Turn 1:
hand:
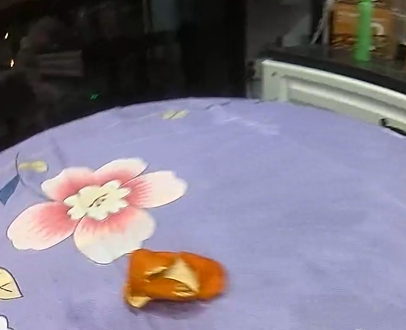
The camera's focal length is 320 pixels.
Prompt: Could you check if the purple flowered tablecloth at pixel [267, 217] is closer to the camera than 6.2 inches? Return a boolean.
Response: false

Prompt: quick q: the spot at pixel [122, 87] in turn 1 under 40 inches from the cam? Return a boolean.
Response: false

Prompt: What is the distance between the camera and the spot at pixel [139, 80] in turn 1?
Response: 59.0 inches

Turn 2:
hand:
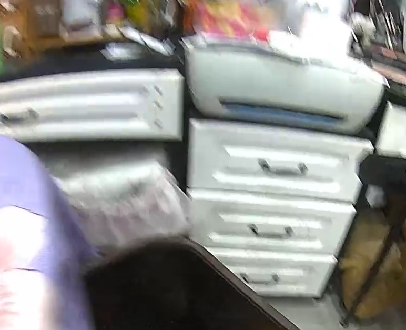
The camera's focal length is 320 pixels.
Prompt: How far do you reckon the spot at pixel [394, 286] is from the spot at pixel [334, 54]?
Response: 29.1 inches

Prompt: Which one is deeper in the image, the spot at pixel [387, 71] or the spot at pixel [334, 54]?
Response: the spot at pixel [387, 71]

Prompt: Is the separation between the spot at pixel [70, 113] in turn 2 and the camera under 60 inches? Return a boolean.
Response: true

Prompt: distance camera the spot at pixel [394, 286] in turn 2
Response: 33.5 inches

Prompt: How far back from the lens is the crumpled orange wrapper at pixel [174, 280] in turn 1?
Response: 6.8 inches

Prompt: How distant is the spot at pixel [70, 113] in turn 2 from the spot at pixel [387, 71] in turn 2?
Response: 31.8 inches

